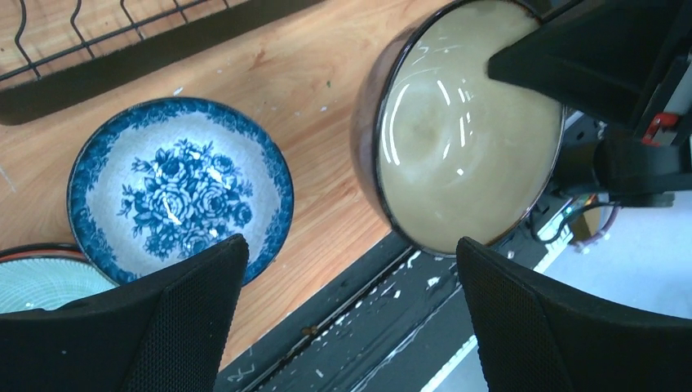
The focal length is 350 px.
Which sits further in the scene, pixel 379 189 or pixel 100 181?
pixel 100 181

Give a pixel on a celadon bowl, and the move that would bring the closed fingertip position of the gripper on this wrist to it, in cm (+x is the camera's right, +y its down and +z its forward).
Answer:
[36, 282], offset (-17.2, 2.7, 4.1)

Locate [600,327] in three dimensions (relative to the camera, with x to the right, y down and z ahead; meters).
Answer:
(0.045, 0.023, 0.064)

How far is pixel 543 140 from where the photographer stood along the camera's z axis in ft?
0.687

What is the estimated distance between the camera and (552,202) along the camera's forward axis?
1.410 ft

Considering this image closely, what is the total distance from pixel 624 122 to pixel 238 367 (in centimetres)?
32.2

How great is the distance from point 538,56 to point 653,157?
0.736ft

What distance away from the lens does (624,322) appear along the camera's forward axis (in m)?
0.061

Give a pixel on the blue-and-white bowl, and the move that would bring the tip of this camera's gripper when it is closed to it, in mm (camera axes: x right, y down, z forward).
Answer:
(179, 192), offset (-117, -24, 91)

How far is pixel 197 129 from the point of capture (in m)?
0.226

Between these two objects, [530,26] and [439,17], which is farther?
[530,26]

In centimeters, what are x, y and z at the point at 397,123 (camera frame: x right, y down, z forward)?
(2.7, -4.6, 21.3)

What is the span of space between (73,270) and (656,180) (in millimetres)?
449

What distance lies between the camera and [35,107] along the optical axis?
0.221 meters

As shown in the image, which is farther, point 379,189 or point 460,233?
point 460,233

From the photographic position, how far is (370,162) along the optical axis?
0.151m

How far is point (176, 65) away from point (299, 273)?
0.205 meters

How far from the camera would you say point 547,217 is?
1.402 ft

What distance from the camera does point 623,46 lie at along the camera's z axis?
0.152 meters
